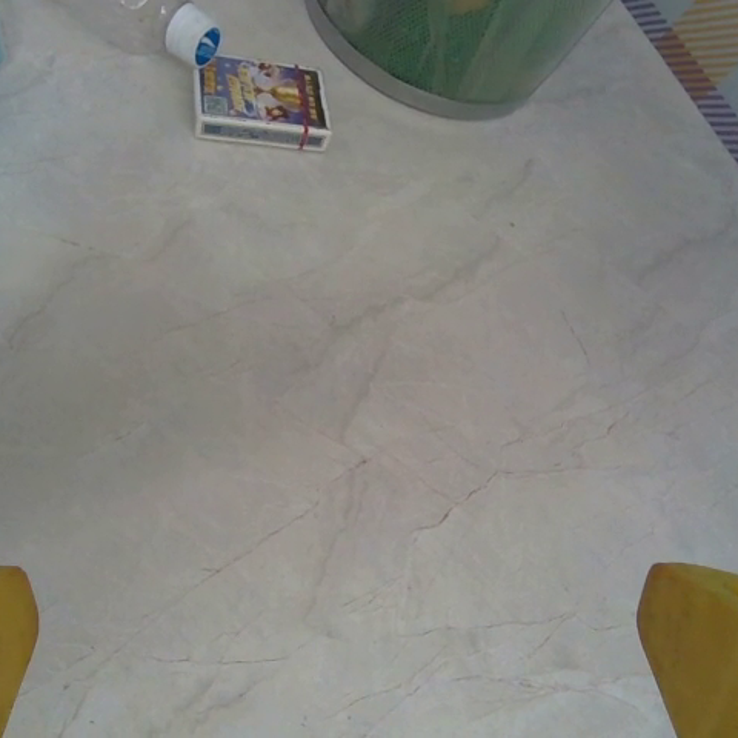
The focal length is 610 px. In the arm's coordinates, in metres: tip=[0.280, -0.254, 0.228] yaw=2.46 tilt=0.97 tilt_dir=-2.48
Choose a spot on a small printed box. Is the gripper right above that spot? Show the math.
Small printed box: at (266, 103)
Spot straight below the gripper: (186, 654)
Error right in the image ≈ 0.014 m
Error up in the image ≈ 0.321 m
Image right, in the arm's axes = (cos(yaw), sin(yaw)) = (cos(2.46), sin(2.46)) = (-0.777, 0.630)
Image up, in the arm's axes = (-sin(yaw), cos(yaw)) = (-0.630, -0.777)
Move = error right * image right + error up * image up = 0.014 * (-0.777, 0.630) + 0.321 * (-0.630, -0.777) = (-0.213, -0.241) m
Target = tip + move = (0.280, -0.254) + (-0.213, -0.241) = (0.067, -0.495) m
Length of the move = sqrt((-0.213)^2 + (-0.241)^2) = 0.322 m
Lined up (within 0.02 m)? 0.322 >= 0.02, so no
